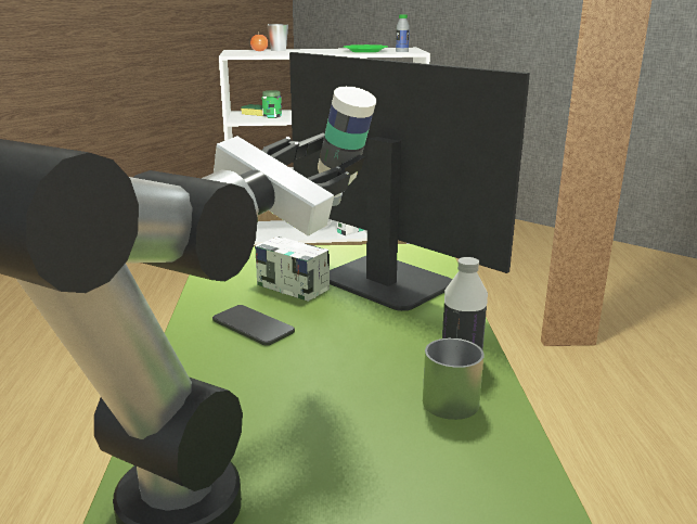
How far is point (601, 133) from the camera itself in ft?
7.009

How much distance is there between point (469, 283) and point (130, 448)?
20.61 inches

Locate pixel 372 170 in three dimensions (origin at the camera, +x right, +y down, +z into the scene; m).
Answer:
(0.043, -0.163, 1.220)

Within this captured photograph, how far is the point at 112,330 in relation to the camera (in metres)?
0.556

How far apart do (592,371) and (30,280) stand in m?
2.091

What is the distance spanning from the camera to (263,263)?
1.272 meters

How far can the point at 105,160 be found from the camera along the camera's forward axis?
49.2 cm

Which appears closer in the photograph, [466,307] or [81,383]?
[466,307]

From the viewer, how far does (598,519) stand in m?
1.640

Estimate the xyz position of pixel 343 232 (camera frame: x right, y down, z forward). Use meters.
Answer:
(-0.022, -0.119, 2.761)

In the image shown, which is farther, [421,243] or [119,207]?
[421,243]

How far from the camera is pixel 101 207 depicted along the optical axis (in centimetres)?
49.6

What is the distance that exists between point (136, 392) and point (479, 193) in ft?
2.249

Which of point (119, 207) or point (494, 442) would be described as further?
point (494, 442)

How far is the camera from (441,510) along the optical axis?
745mm

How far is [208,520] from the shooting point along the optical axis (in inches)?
26.97

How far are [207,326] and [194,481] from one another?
504 mm
